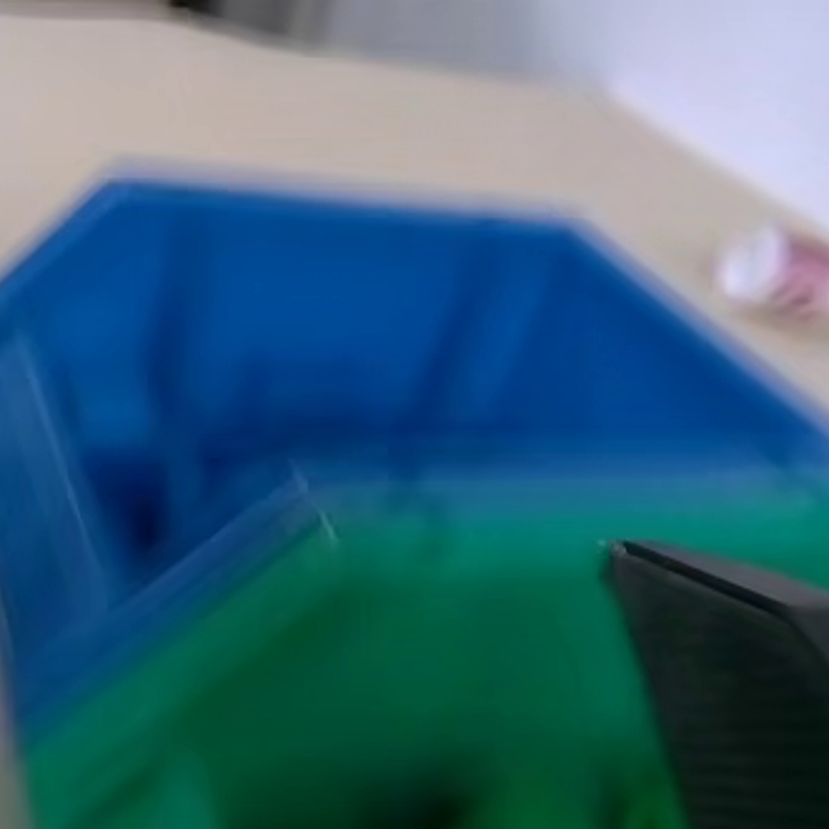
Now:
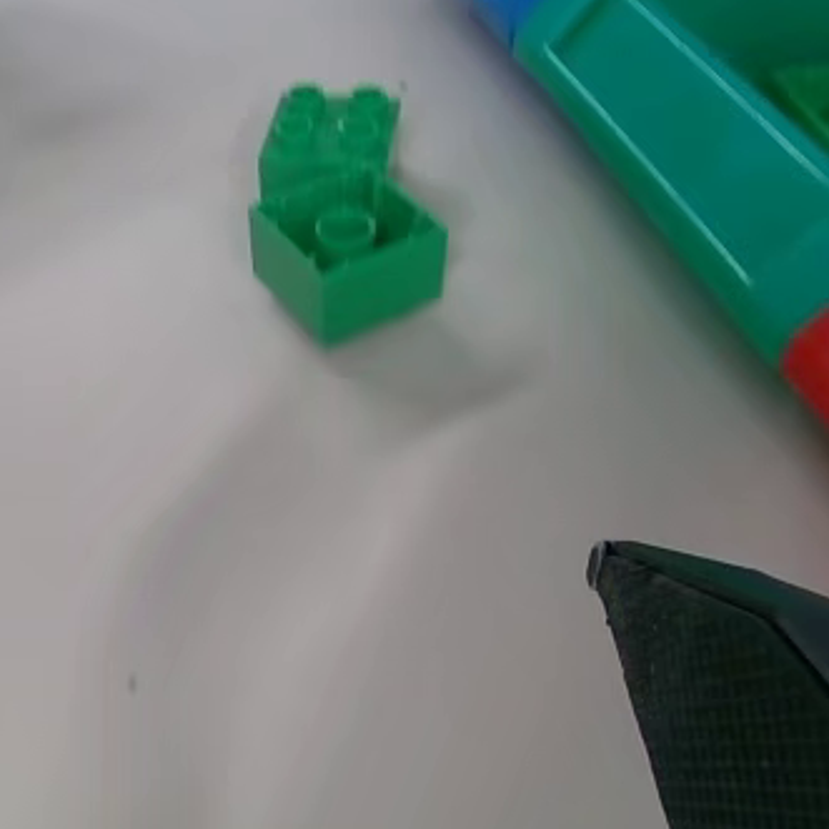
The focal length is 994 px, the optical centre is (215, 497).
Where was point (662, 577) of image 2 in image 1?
on the gripper
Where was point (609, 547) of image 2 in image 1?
on the gripper
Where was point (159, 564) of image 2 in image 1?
out of view
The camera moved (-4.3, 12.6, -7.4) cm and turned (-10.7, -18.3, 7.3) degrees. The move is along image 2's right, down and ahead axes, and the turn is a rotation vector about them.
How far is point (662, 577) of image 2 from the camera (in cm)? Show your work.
Match in image 1: it moves with the camera, so can't triangulate
Depth by eye ≈ 8.9 cm
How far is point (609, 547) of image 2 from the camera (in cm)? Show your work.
Match in image 1: it moves with the camera, so can't triangulate
Depth by eye ≈ 10.0 cm
